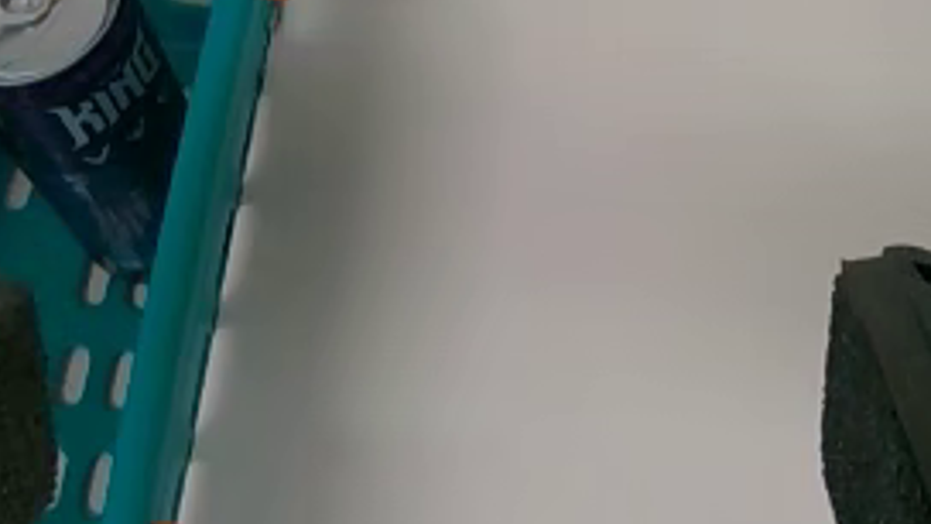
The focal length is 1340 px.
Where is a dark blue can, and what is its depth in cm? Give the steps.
Location: (35, 29)
Edge pixels: (10, 142), (148, 25)
Apparent size = √((148 − 10)² + (142 − 25)²) = 181 px
True size ≈ 5.1 cm
Depth = focal length × true size / apparent size = 1340 × 5.1 / 181 = 37.8 cm
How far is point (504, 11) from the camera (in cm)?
37.9
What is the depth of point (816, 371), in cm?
33.5
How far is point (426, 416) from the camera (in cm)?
33.2
